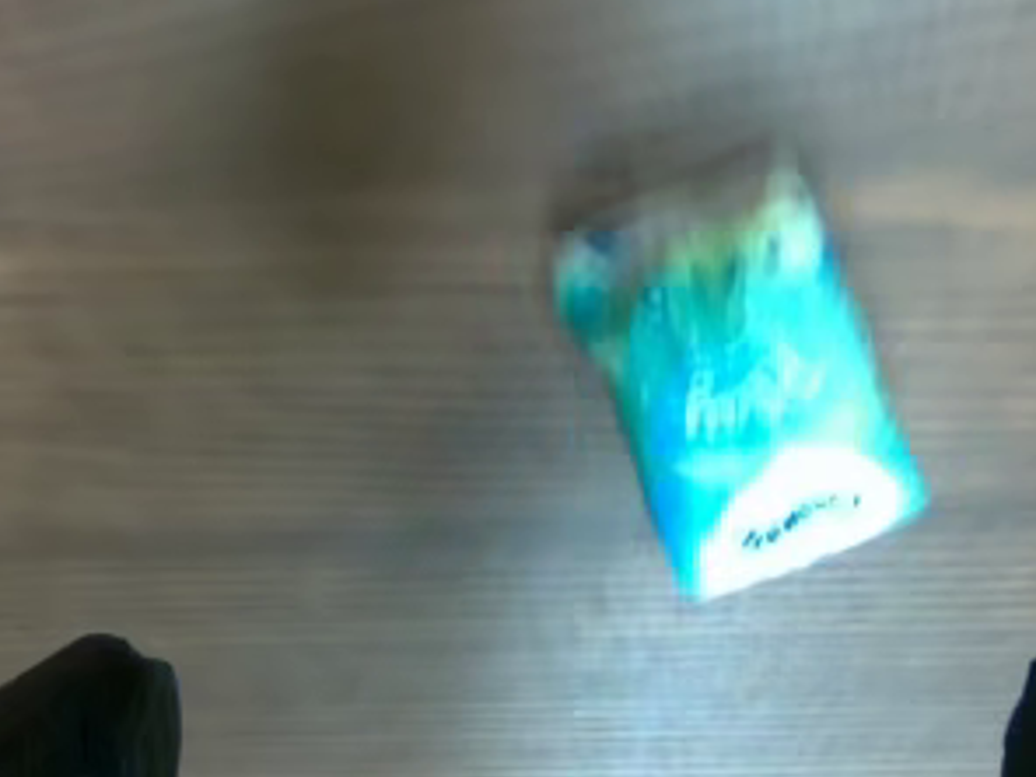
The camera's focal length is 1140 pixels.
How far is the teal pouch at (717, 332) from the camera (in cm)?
22.5
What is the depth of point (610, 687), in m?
0.270
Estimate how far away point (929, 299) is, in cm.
23.8
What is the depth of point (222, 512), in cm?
25.7
